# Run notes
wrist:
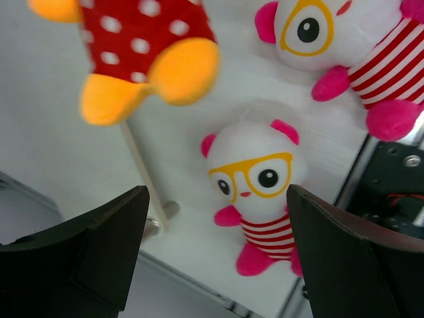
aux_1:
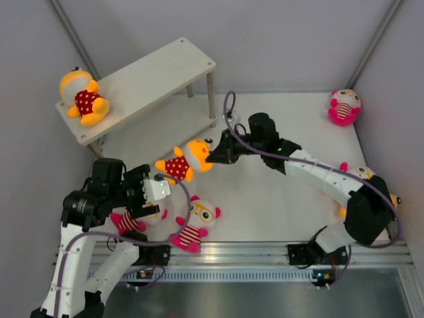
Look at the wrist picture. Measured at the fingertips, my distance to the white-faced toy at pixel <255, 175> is 135 millimeters.
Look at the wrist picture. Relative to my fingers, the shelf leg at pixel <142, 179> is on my left.
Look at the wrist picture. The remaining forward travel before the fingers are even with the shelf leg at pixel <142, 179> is 131 millimeters.
